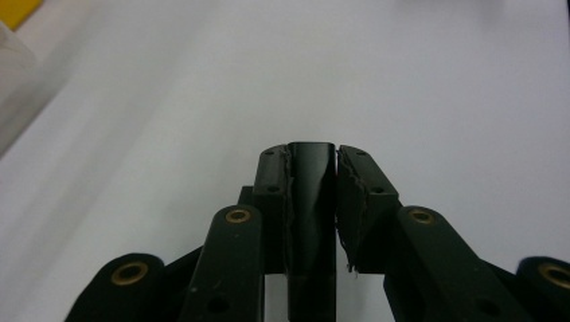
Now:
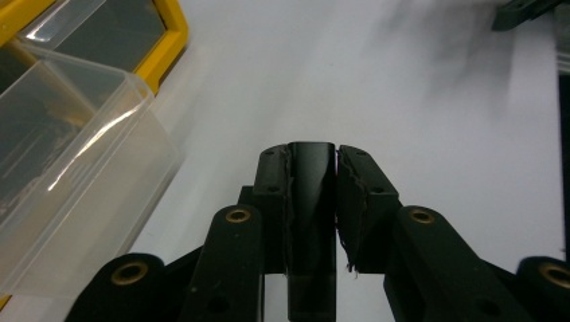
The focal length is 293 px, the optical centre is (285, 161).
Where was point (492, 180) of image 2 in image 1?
[483, 99]
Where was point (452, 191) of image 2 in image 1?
[429, 113]
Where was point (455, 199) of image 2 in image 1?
[433, 123]
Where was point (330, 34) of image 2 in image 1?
out of view
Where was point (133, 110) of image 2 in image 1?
out of view
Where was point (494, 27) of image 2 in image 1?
moved
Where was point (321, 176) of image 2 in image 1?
moved
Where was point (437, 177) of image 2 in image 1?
[410, 97]
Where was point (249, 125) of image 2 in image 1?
[160, 40]
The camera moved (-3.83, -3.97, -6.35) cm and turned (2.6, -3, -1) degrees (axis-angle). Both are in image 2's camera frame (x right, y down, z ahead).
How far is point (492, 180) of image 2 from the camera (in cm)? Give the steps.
In image 1: (483, 99)
Lens distortion: small
Without the rotation = (483, 99) rotated by (-2.6, 3, 1) degrees = (505, 114)
Shift in y = 114 - 180 = -66 px
Pixels from centre = 114 - 161 = -47 px
Depth = (focal length * move down - pixels from centre * move ahead) / shift = (293 * (-3.97) - (-47) * (-6.35)) / (-66) = (-1163.21 - 298.45) / (-66) = -1461.66 / (-66) = 22.1 cm
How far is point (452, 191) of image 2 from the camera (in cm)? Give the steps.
In image 1: (429, 113)
Lens distortion: small
Without the rotation = (429, 113) rotated by (-2.6, 3, 1) degrees = (448, 128)
Shift in y = 128 - 191 = -63 px
Pixels from centre = 128 - 161 = -33 px
Depth = (focal length * move down - pixels from centre * move ahead) / shift = (293 * (-3.97) - (-33) * (-6.35)) / (-63) = (-1163.21 - 209.55) / (-63) = -1372.76 / (-63) = 21.8 cm
